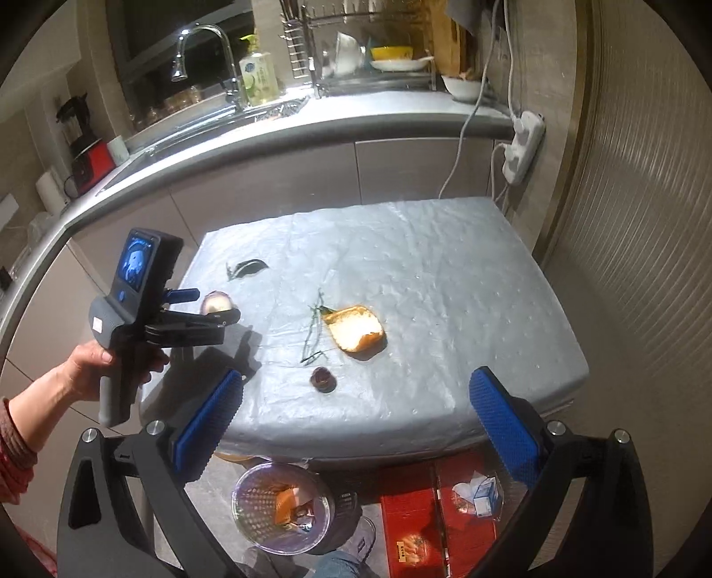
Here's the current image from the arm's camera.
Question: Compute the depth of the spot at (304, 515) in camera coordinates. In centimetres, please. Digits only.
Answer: 62.6

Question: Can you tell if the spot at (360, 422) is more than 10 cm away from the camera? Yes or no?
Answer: yes

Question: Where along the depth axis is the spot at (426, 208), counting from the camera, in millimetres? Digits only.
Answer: 467

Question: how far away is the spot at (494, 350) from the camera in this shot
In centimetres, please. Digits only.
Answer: 27.9

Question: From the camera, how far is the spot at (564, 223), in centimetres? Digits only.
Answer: 32.3

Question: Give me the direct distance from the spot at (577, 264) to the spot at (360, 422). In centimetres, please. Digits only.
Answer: 38.0

